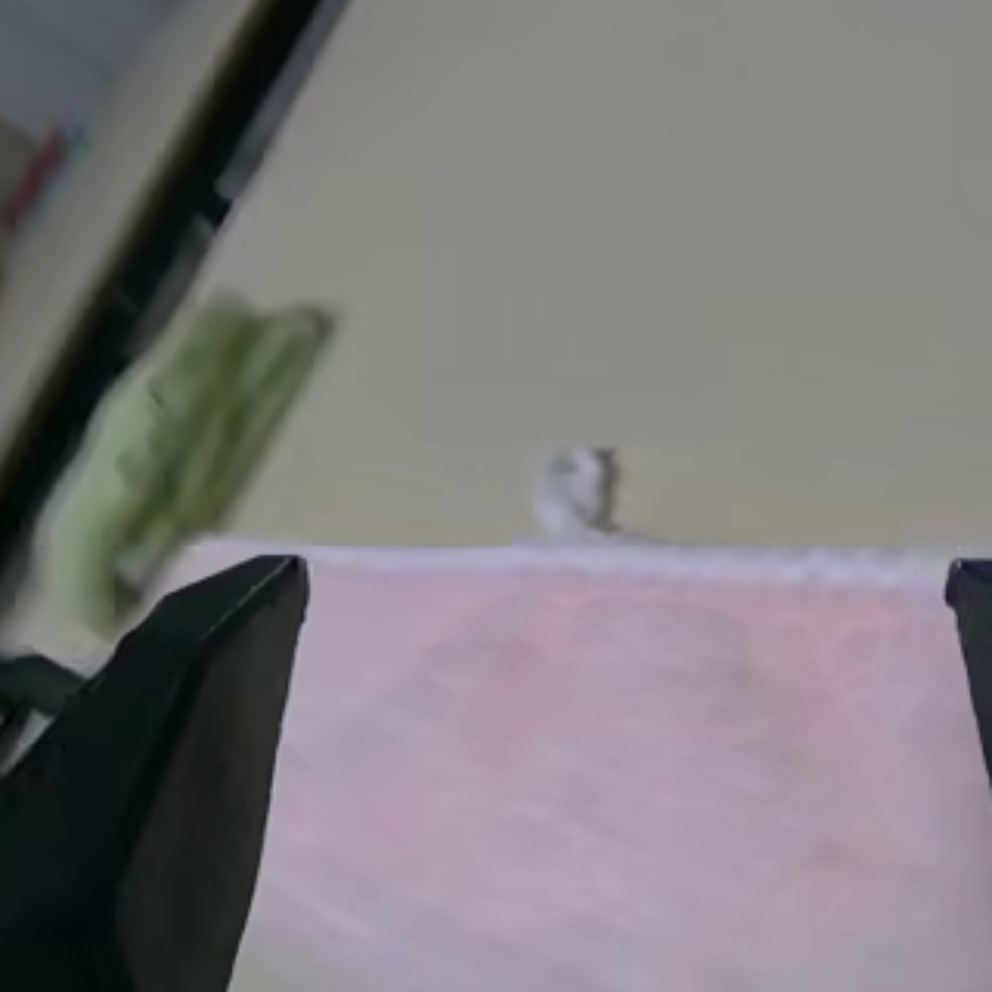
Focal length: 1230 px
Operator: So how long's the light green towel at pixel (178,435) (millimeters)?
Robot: approximately 166 mm
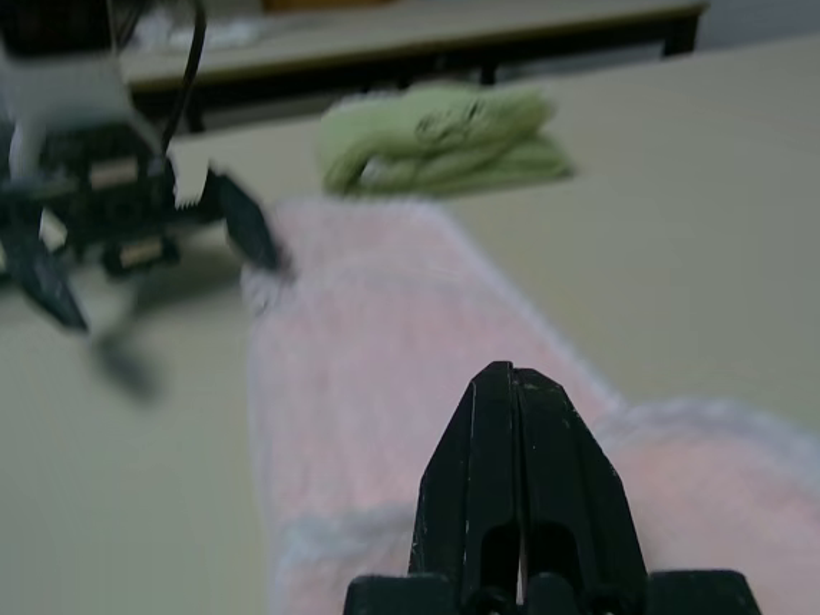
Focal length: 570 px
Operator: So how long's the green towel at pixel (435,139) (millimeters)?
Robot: approximately 158 mm
